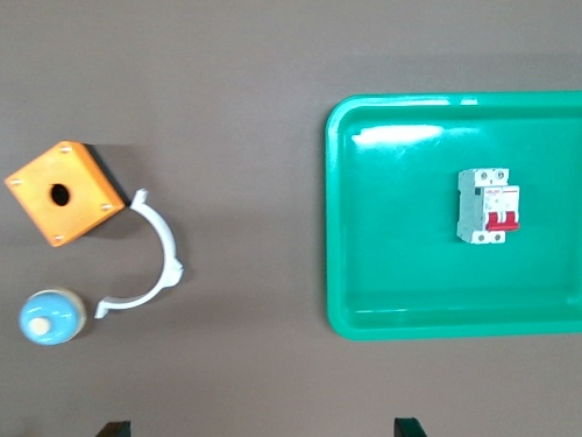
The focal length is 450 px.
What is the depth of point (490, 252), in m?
0.521
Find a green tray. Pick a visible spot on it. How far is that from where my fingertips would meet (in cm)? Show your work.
Where the fingertips would meet: pixel (262, 428), depth ≈ 16.4 cm
Green tray: pixel (404, 279), depth ≈ 52.4 cm
Ahead = object depth - fingertip depth = 52.4 - 16.4 = 36.0 cm
Right of the fingertips ≈ 14.1 cm
Down from the fingertips ≈ -4.2 cm
Distance = sqrt(ahead^2 + right^2 + down^2) = sqrt(36.0^2 + 14.1^2 + (-4.2)^2) = 38.9 cm
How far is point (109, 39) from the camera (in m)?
0.459
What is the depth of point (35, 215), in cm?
43.5
